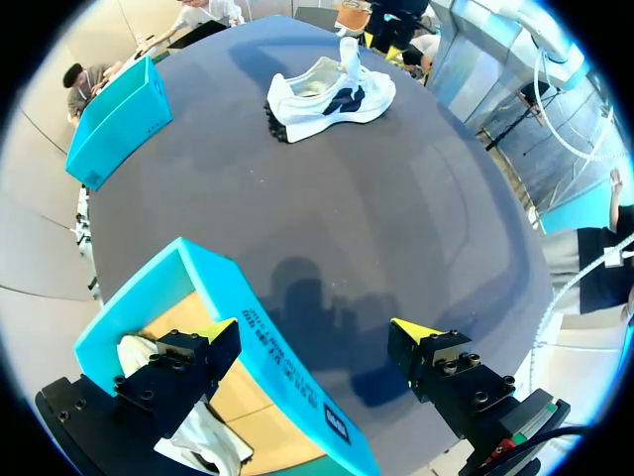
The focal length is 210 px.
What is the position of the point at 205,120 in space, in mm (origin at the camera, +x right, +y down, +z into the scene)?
(-243, -271, 360)

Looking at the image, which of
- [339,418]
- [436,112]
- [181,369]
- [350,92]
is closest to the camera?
[181,369]

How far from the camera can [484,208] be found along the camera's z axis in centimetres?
33.7

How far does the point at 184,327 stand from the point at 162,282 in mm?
125

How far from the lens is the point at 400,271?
0.301 metres

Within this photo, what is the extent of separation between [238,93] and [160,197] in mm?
299

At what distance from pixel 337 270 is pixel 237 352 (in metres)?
0.211

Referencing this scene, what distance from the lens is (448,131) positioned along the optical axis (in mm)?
380

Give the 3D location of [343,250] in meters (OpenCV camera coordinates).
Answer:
(0.041, 0.011, 0.305)

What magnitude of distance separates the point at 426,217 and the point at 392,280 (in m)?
0.127

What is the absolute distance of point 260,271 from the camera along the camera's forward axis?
0.962 ft

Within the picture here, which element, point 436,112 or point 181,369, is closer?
point 181,369

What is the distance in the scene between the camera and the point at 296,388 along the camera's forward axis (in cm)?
17.7

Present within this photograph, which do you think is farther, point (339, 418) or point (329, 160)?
point (329, 160)

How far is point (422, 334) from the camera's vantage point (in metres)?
0.082

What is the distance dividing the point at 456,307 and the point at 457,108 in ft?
2.647

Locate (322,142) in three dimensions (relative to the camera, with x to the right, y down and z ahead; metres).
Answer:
(0.013, -0.182, 0.349)

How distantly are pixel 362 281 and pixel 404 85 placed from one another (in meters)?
0.528

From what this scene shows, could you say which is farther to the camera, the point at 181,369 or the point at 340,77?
the point at 340,77

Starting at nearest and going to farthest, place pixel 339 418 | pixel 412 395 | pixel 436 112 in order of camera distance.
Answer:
1. pixel 339 418
2. pixel 412 395
3. pixel 436 112

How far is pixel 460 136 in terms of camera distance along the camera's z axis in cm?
38.0

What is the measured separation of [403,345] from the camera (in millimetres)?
89

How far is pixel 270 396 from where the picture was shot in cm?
13.1
